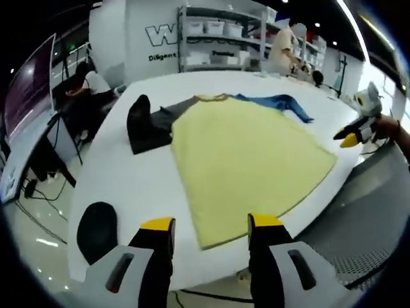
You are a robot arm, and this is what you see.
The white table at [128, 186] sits 190 millimetres from the camera.
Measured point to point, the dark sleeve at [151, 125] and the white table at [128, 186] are 145 millimetres apart.
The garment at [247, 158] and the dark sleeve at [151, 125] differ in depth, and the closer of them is the garment.
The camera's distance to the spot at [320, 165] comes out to 221 millimetres.
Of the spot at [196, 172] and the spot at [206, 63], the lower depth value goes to the spot at [196, 172].
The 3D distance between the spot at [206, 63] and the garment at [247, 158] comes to 2378 millimetres.
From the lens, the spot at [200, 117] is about 341 millimetres away.
